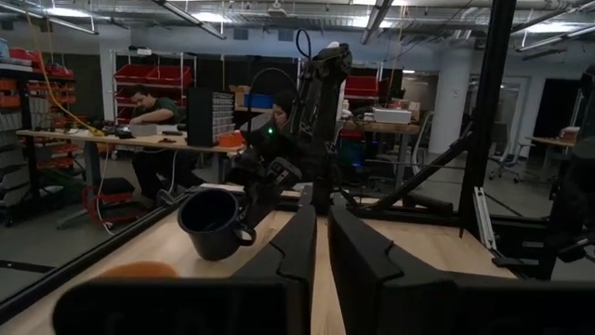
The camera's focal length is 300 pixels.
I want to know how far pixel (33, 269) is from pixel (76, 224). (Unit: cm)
Around 76.9 cm, point to point.
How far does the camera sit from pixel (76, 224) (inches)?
105.6 in from the camera.
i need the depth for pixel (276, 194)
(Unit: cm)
Close to 54.5 cm.
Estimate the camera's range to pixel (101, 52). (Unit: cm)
The camera is 508.7 cm from pixel (101, 52).
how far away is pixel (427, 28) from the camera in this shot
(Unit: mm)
Approximately 4864 mm.
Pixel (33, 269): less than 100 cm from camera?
No.
